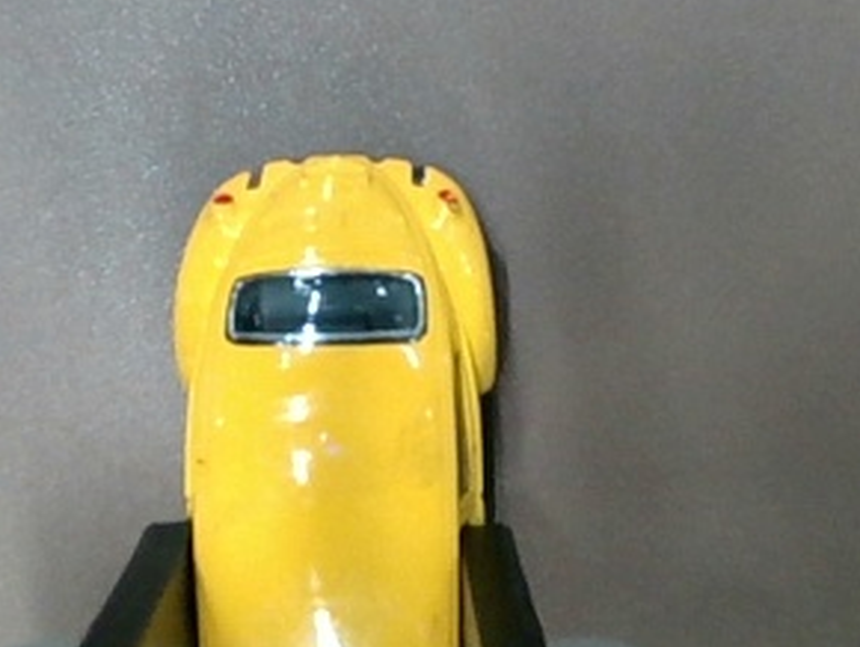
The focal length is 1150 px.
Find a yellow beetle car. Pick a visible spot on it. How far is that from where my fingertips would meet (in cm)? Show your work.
Where the fingertips would meet: at (331, 577), depth ≈ 16.4 cm
Yellow beetle car: at (336, 345), depth ≈ 14.5 cm
Forward = object depth − fingertip depth = 14.5 − 16.4 = -1.9 cm
Right of the fingertips ≈ 0.2 cm
Down from the fingertips ≈ -3.6 cm
Straight-line distance = √(forward² + right² + down²) = √((-1.9)² + 0.2² + (-3.6)²) = 4.1 cm
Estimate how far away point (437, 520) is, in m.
0.14
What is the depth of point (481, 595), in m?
0.14
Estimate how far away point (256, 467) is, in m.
0.14
